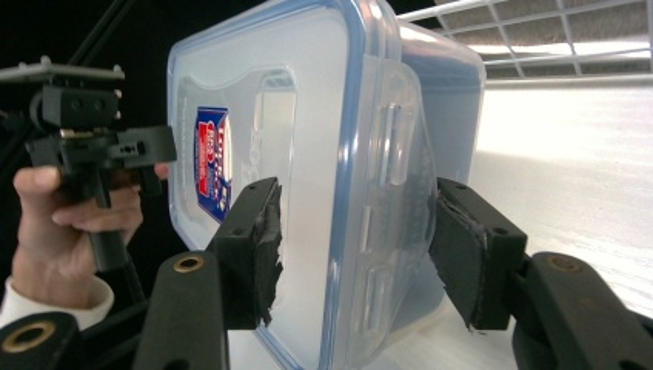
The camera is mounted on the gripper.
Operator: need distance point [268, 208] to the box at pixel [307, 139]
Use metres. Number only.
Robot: 0.021
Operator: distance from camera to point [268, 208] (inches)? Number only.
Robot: 3.4
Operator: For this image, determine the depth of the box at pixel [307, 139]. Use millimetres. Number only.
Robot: 91
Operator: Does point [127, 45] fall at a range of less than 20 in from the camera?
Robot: No.
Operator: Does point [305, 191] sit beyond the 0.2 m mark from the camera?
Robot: No.
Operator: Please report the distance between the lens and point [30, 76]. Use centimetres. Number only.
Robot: 24.8
